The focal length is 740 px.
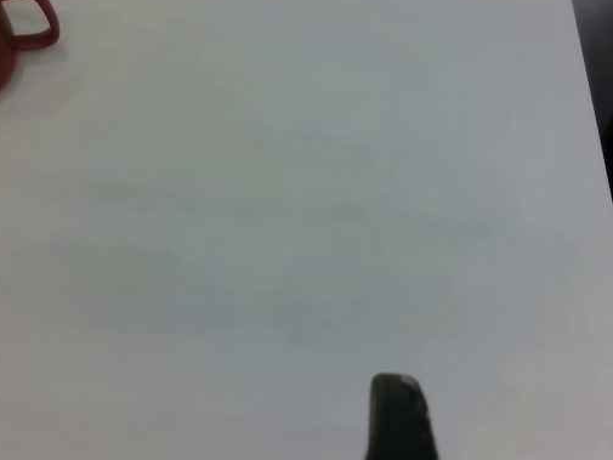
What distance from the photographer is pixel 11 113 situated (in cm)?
55.2

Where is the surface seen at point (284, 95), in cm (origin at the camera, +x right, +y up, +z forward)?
(-1.7, 10.7, 58.6)

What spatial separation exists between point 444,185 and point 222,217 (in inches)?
6.63

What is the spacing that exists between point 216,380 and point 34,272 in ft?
0.473

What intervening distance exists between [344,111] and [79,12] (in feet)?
0.774

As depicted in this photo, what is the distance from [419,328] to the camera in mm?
498

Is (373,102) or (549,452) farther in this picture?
(373,102)

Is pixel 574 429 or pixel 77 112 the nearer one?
pixel 574 429

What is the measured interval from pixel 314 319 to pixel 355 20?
28.0cm

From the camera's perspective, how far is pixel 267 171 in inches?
21.61

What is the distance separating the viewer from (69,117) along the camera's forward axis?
55.6cm

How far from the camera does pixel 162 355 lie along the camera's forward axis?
471 mm

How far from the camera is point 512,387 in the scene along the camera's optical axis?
484 millimetres

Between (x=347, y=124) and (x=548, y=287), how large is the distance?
0.190 m

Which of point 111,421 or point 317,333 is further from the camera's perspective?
point 317,333

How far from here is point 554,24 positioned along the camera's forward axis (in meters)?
0.653

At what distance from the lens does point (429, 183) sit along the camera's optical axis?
0.557 meters

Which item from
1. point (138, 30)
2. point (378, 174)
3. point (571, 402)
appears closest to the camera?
point (571, 402)

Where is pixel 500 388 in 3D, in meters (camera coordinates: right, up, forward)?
(0.124, -0.102, 0.483)

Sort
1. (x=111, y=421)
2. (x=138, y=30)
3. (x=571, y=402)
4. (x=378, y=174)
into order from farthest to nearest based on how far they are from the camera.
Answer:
1. (x=138, y=30)
2. (x=378, y=174)
3. (x=571, y=402)
4. (x=111, y=421)

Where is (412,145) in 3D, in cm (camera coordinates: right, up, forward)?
(8.1, 6.6, 57.4)

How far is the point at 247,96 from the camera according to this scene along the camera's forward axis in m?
0.582

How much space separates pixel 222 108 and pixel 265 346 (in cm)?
19.8
